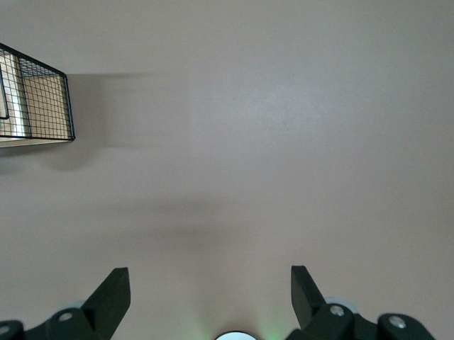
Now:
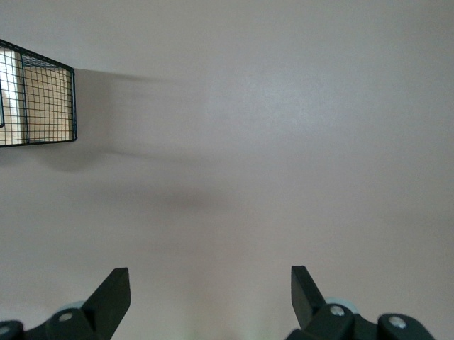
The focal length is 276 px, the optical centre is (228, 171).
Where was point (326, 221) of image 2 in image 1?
[317, 187]
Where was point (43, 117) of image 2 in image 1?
[42, 116]
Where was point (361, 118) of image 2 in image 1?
[333, 86]
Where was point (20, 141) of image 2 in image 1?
[23, 134]
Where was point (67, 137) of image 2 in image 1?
[66, 137]
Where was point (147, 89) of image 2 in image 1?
[135, 85]
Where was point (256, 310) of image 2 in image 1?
[263, 285]
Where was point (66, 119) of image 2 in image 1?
[63, 120]
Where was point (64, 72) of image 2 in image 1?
[58, 78]
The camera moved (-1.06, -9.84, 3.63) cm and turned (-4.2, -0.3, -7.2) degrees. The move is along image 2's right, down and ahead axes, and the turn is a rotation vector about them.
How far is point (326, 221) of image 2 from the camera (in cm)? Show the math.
Match in image 1: (317, 187)
Lens distortion: small
With the camera's turn undone = (317, 187) rotated by (4.2, 0.3, 7.2) degrees = (317, 178)
Parallax in y = 178 - 221 = -43 px
Pixels from centre = 178 - 171 = 7 px
Depth = (focal length × move down - pixels from centre × move ahead) / parallax = (276 × (-9.84) - 7 × 3.63) / (-43) = (-2715.84 - 25.41) / (-43) = -2741.25 / (-43) = 63.8 cm
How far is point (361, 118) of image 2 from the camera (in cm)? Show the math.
Match in image 1: (333, 86)
Lens distortion: small
With the camera's turn undone = (333, 86) rotated by (4.2, 0.3, 7.2) degrees = (349, 78)
Parallax in y = 78 - 118 = -40 px
Pixels from centre = 78 - 171 = -93 px
Depth = (focal length × move down - pixels from centre × move ahead) / parallax = (276 × (-9.84) - (-93) × 3.63) / (-40) = (-2715.84 - (-337.59)) / (-40) = -2378.25 / (-40) = 59.5 cm
